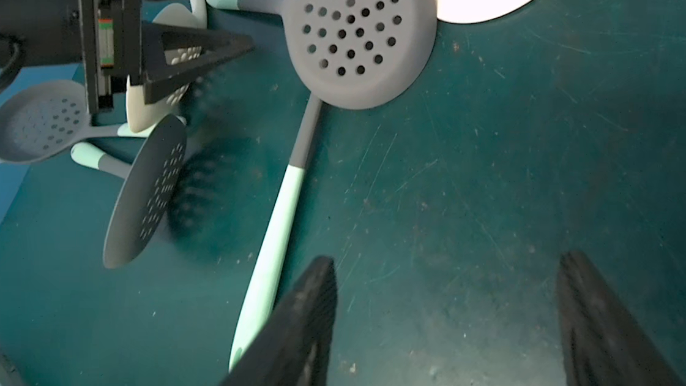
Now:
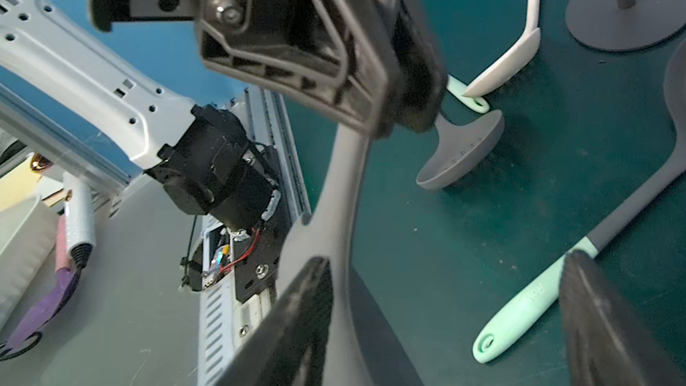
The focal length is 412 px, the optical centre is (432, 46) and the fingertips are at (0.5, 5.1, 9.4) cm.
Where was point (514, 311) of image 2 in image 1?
[250, 304]
